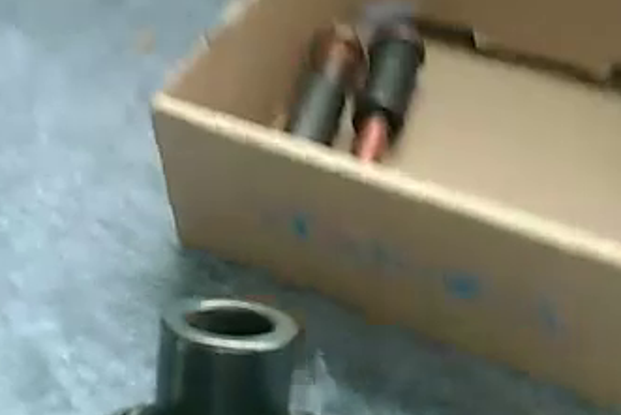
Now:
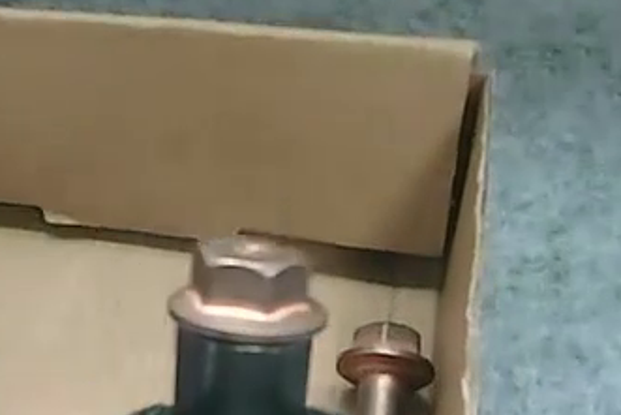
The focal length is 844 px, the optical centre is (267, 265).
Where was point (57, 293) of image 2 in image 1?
[472, 81]
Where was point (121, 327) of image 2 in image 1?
[517, 104]
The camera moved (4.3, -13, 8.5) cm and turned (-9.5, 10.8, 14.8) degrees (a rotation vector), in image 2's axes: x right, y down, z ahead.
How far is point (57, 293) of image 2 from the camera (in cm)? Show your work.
In image 1: (472, 81)
Lens distortion: small
Without the rotation = (472, 81) rotated by (9.5, -10.8, -14.8) degrees = (244, -94)
Parallax in y = -94 - 293 = -387 px
Pixels from centre = -94 - 265 = -359 px
Depth = (focal length × move down - pixels from centre × move ahead) / parallax = (844 × (-13) - (-359) × 8.5) / (-387) = (-10972 - (-3051.5)) / (-387) = -7920.5 / (-387) = 20.5 cm
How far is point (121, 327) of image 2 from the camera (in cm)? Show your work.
In image 1: (517, 104)
Lens distortion: small
Without the rotation = (517, 104) rotated by (9.5, -10.8, -14.8) degrees = (293, -78)
Parallax in y = -78 - 327 = -405 px
Pixels from centre = -78 - 265 = -343 px
Depth = (focal length × move down - pixels from centre × move ahead) / parallax = (844 × (-13) - (-343) × 8.5) / (-405) = (-10972 - (-2915.5)) / (-405) = -8056.5 / (-405) = 19.9 cm
